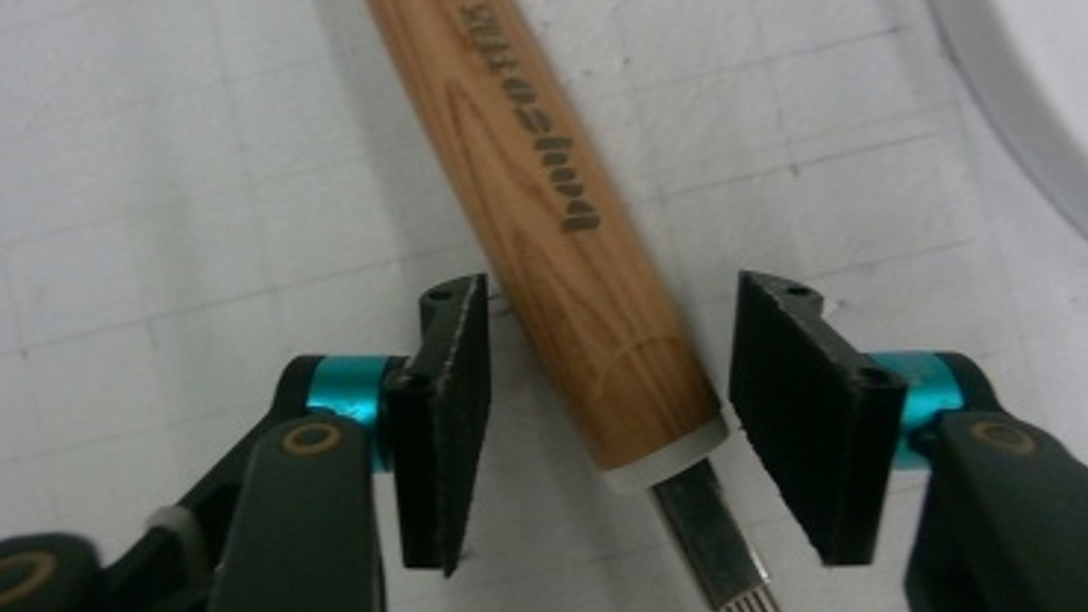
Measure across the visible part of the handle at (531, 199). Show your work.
Physical size ≈ 2.1 cm
Edges: (473, 228), (602, 164)
Apparent size = √((602 − 473)² + (228 − 164)²) = 144 px
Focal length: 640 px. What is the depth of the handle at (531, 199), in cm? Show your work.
Distance from the camera = focal length × physical size / apparent size = 640 × 2.1 / 144 = 9.3 cm
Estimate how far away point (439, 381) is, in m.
0.068
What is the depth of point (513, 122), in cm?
9.1
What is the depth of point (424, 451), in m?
0.067
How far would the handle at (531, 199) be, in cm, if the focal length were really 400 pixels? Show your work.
Distance from the camera = focal length × physical size / apparent size = 400 × 2.1 / 144 = 5.8 cm
